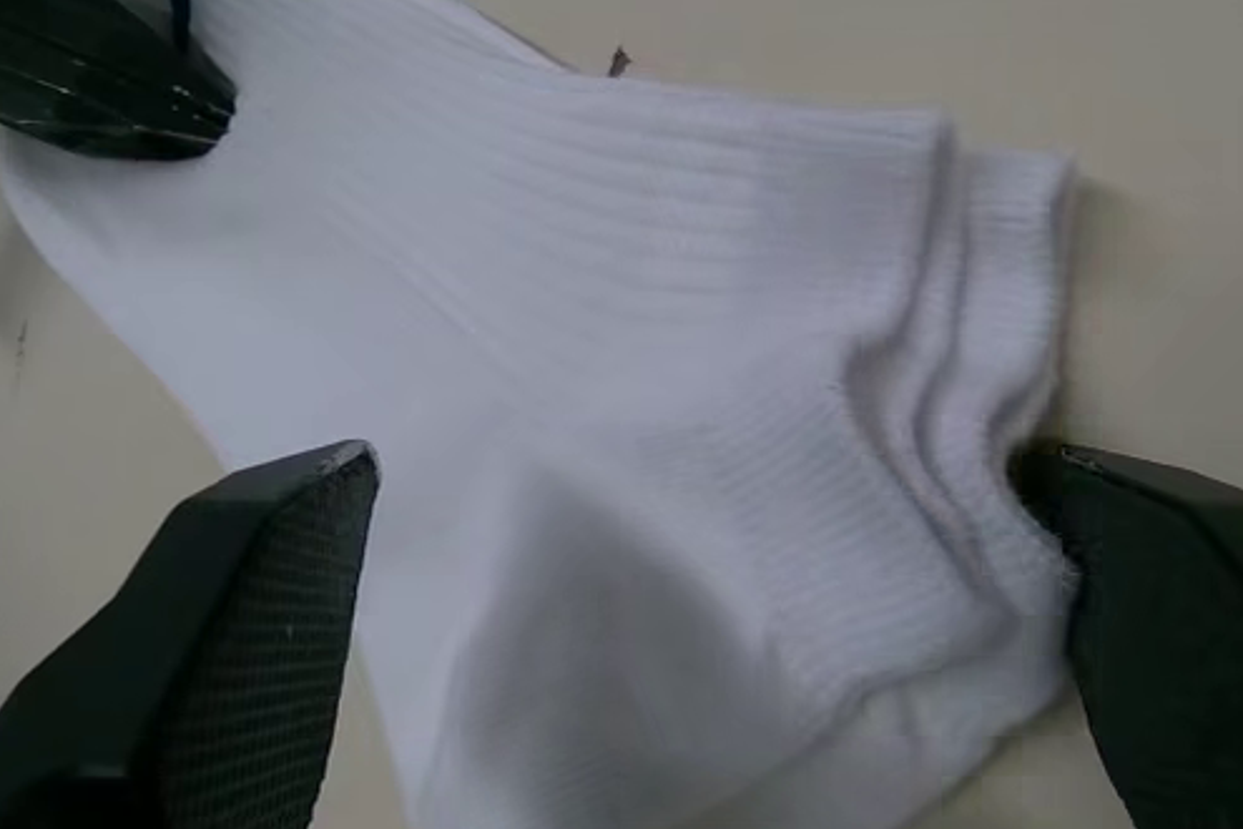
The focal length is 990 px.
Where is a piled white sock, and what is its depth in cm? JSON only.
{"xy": [711, 576], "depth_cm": 10.1}
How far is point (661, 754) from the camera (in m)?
0.10
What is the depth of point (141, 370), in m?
0.20
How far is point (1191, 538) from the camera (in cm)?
7.3
